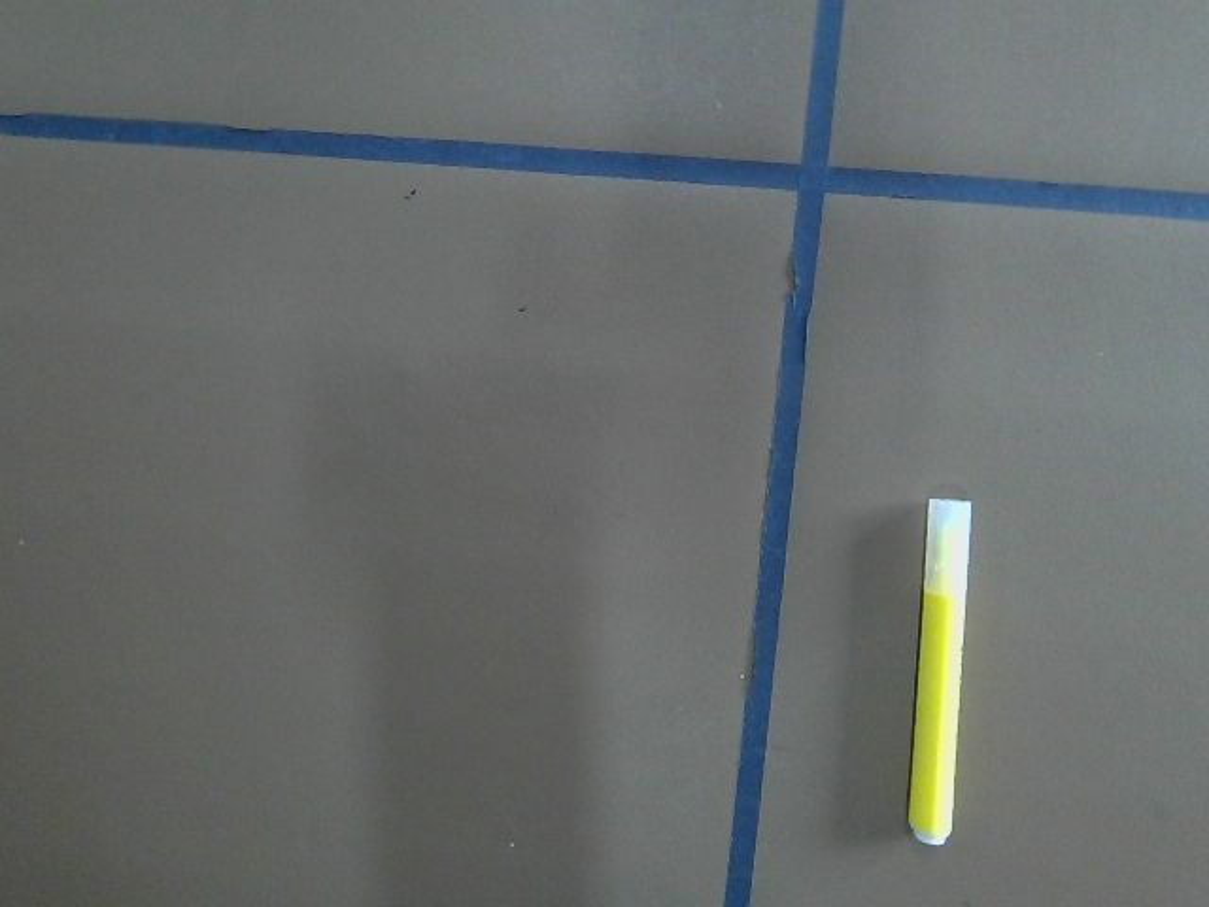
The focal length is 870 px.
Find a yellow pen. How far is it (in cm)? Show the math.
Position in the image: (947, 558)
Opposite edges: (928, 843), (950, 502)
Size in pixels = √((950 - 928)² + (843 - 502)²) = 342 px
True size ≈ 13.1 cm
Distance from the camera = focal length · true size / size in pixels = 870 · 13.1 / 342 = 33.3 cm
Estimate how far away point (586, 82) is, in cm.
34.7
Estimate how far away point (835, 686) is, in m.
0.346
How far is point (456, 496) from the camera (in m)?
0.355
